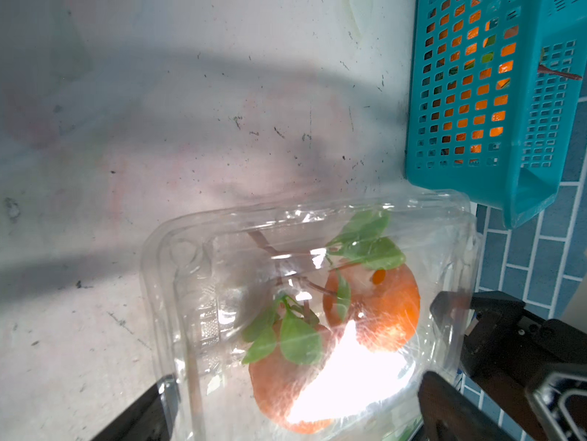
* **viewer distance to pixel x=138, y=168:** 4.9 inches
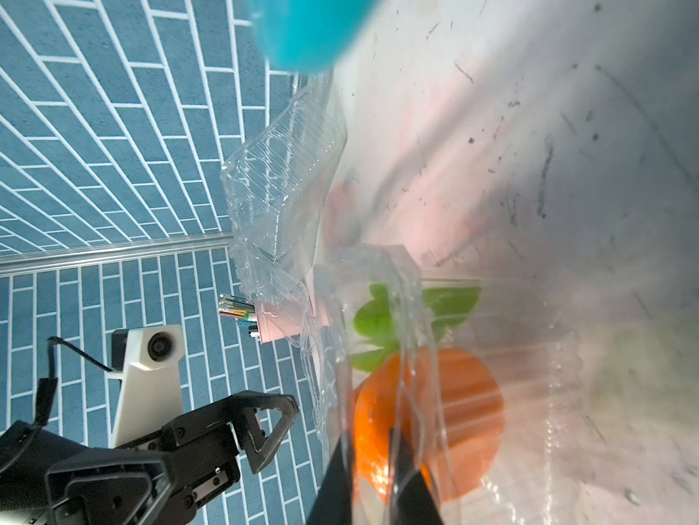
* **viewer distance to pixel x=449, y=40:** 6.0 inches
